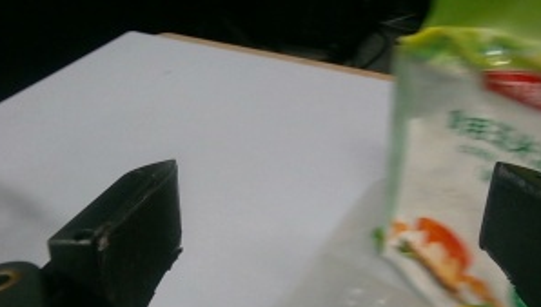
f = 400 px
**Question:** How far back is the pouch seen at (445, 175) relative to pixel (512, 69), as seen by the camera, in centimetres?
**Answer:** 5.0

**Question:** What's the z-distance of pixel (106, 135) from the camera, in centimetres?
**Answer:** 47.2

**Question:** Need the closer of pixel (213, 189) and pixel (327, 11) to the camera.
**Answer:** pixel (213, 189)

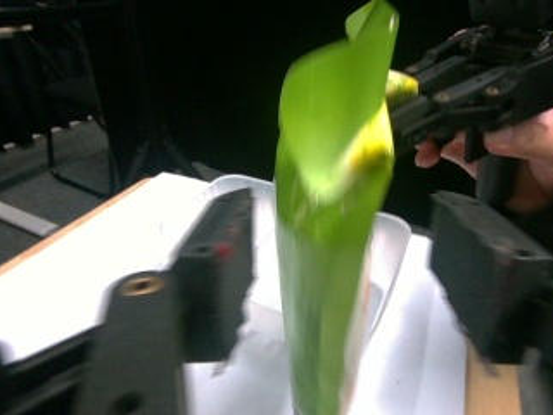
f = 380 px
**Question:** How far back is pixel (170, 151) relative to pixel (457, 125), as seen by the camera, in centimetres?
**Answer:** 139.9

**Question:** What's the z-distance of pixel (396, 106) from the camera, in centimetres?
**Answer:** 17.5

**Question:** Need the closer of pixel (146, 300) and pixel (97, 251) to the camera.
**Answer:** pixel (146, 300)

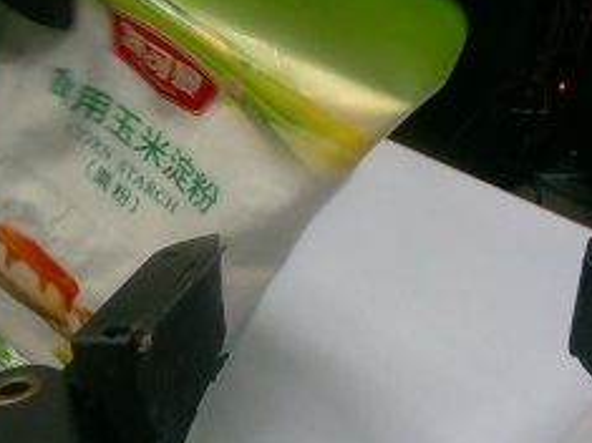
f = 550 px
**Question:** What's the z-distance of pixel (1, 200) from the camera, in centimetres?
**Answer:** 20.1

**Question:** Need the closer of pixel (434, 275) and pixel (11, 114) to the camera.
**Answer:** pixel (11, 114)

